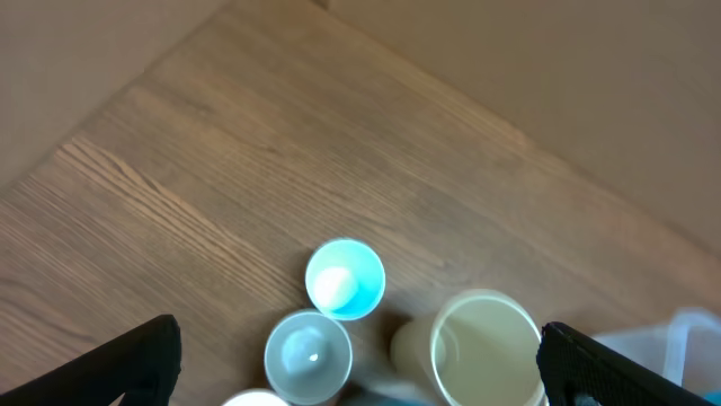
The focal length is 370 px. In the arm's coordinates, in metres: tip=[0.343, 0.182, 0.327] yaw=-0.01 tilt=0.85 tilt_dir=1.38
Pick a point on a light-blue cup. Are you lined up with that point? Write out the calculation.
Light-blue cup: pixel (344, 271)
Going straight down, the gripper lands at: (300, 343)
Offset right in the picture ~ 0.042 m
Offset up in the picture ~ 0.076 m
Picture right, in the arm's axes = (cos(yaw), sin(yaw)) = (cos(-0.01), sin(-0.01)) = (1.000, -0.010)
Picture up, in the arm's axes = (-sin(yaw), cos(yaw)) = (0.010, 1.000)
Move = offset right * picture right + offset up * picture up = 0.042 * (1.000, -0.010) + 0.076 * (0.010, 1.000) = (0.043, 0.076) m
Goal = tip + move = (0.343, 0.182) + (0.043, 0.076) = (0.386, 0.258) m
Length of the move = sqrt(0.043**2 + 0.076**2) = 0.087 m
Lined up (within 0.02 m)? 0.087 >= 0.02, so no
